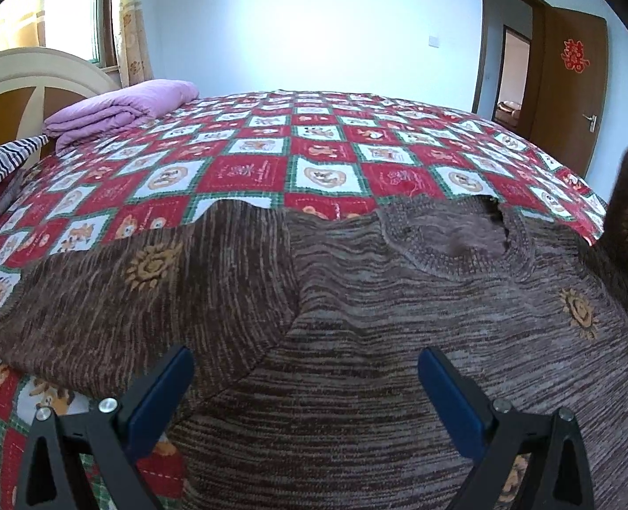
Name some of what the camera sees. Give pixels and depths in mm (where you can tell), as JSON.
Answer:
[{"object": "brown sweater", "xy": [355, 345], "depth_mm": 138}, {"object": "headboard", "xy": [20, 80]}, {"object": "brown door", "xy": [571, 89]}, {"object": "folded lilac quilt", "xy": [126, 107], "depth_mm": 595}, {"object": "bedspread", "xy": [266, 156], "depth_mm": 346}]

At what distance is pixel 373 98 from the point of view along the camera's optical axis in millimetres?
905

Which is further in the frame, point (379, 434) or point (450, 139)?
point (450, 139)

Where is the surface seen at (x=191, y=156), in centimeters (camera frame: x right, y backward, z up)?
(-17.8, -35.0, 14.7)

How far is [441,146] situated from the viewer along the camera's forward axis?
44.1 centimetres

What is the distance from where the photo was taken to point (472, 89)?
1658 millimetres

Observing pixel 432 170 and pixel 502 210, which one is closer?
pixel 502 210

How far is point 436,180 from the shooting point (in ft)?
1.05

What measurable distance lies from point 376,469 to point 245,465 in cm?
5.8

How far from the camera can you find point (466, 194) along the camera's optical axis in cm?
29.5

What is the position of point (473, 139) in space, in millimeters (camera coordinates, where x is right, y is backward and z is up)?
(398, -547, 294)

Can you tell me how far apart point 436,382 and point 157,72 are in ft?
7.35

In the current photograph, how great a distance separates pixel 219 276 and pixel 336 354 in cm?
9.1

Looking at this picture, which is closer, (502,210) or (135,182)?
(502,210)

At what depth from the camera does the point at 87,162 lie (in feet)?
1.38

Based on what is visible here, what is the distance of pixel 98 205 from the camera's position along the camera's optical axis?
26.7 centimetres

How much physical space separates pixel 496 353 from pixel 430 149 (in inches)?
15.20

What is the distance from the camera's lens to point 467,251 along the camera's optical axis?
201 mm
